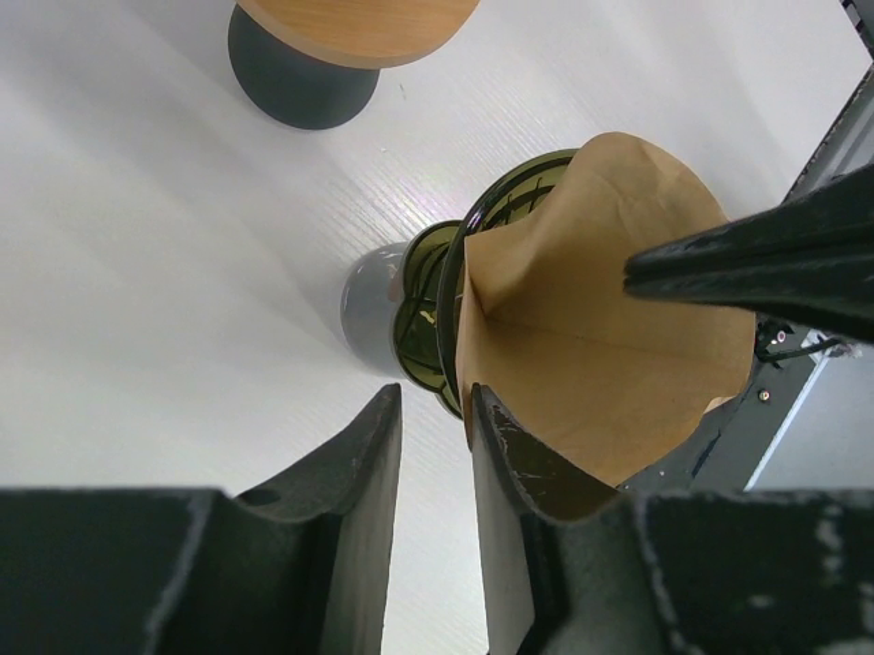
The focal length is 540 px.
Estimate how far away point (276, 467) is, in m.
0.335
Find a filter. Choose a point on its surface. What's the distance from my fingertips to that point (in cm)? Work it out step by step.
Where the fingertips would meet: at (435, 395), depth ≈ 14.9 cm
Filter: at (601, 314), depth ≈ 17.9 cm
Ahead = object depth − fingertip depth = 17.9 − 14.9 = 3.0 cm
Right of the fingertips ≈ 5.5 cm
Down from the fingertips ≈ -2.3 cm
Distance = √(ahead² + right² + down²) = √(3.0² + 5.5² + (-2.3)²) = 6.7 cm
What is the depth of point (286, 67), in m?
0.290
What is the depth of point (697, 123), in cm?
45.4
